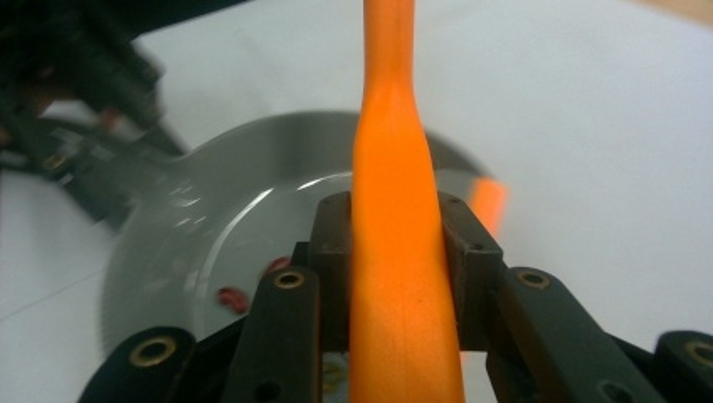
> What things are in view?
orange utensil, grey pan, small red pieces, black grippers
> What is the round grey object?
pan
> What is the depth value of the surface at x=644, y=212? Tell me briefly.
19.0cm.
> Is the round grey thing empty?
no, small pieces inside
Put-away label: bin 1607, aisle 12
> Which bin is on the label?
bin 1607
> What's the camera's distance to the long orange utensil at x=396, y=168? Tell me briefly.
That's 10.0cm.
